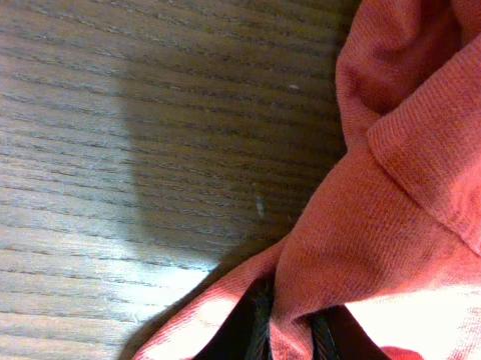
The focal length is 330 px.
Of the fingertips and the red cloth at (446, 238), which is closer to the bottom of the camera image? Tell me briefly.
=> The fingertips are closer to the bottom edge than the red cloth at (446, 238).
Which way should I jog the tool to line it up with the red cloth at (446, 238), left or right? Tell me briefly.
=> Easy: right.
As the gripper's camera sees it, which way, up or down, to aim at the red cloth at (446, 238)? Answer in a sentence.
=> I'd say up.
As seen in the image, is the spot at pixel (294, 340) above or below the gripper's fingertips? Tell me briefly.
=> In the image, the spot at pixel (294, 340) is below the gripper's fingertips.
